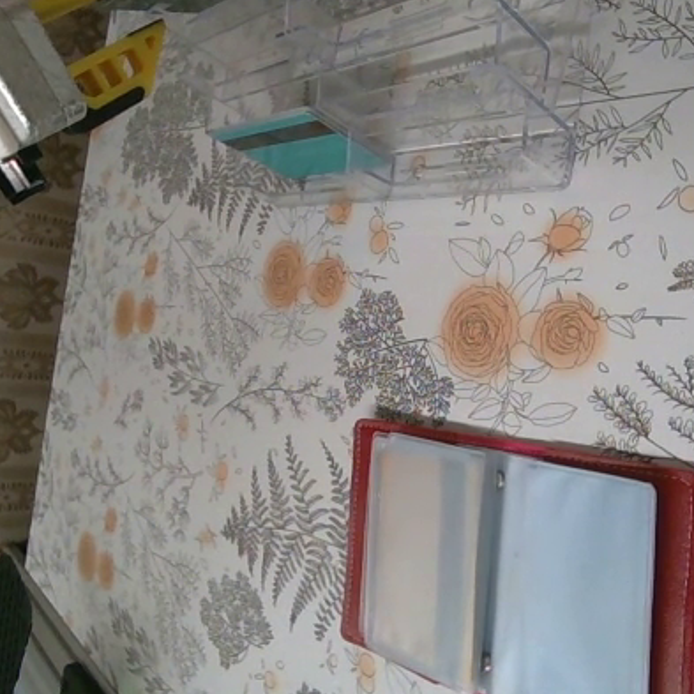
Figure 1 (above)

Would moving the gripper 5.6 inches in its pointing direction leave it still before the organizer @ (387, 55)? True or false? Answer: true
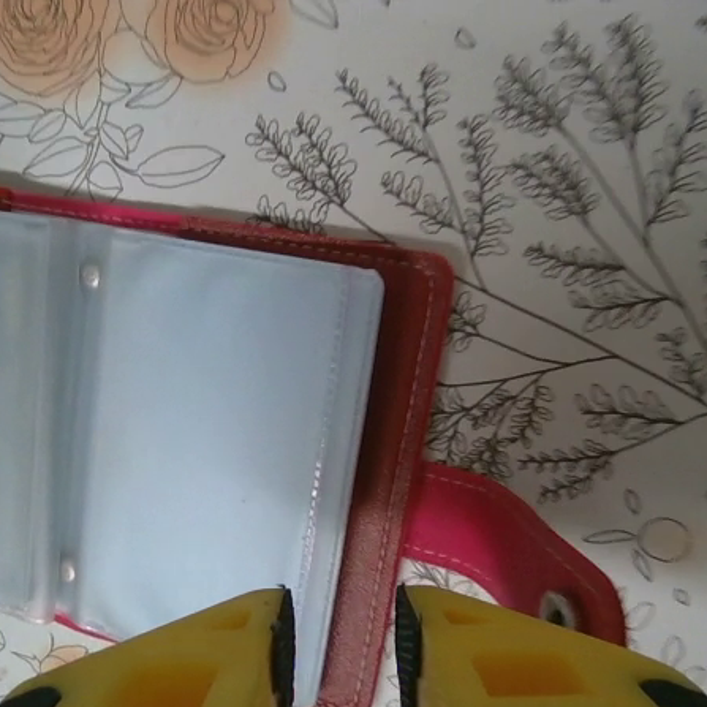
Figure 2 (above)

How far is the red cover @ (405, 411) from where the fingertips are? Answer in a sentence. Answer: It's 1.7 inches.
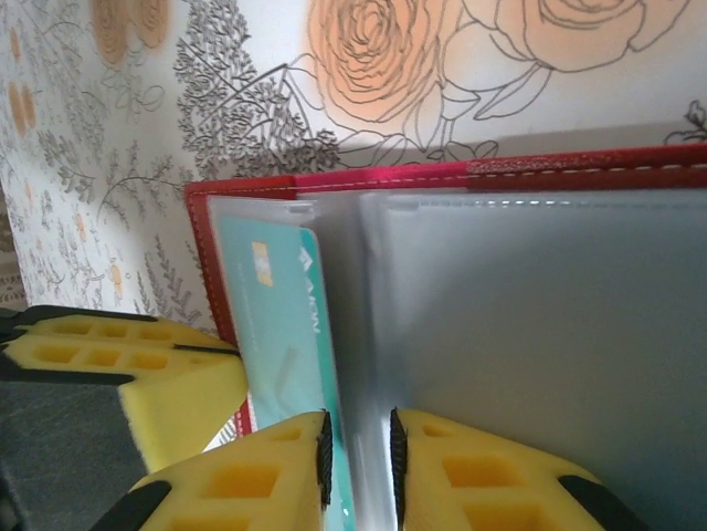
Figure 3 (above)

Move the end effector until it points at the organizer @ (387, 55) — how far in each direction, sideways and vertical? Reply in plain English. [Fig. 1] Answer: 0.6 inches to the right and 1.8 inches up in the end effector's frame.
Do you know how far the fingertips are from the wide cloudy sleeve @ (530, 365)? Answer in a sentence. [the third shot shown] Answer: That's about 1.6 inches.
